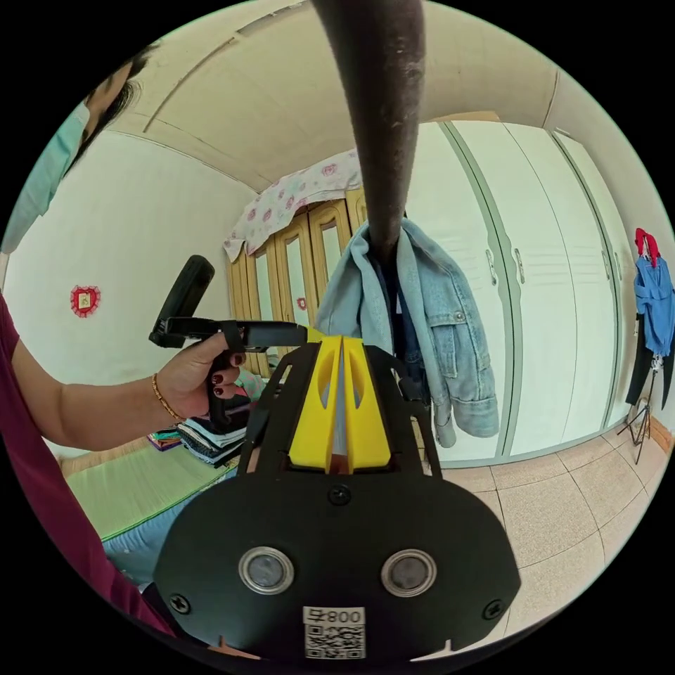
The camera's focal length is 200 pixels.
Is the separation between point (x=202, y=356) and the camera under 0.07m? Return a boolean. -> false
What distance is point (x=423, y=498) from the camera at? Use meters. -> Its depth is about 0.042m.
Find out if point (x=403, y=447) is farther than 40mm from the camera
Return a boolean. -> true
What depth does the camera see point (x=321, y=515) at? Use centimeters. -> Looks like 3.9cm.
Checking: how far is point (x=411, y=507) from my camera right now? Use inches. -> About 1.6in from the camera.
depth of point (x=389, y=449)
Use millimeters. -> About 62mm.
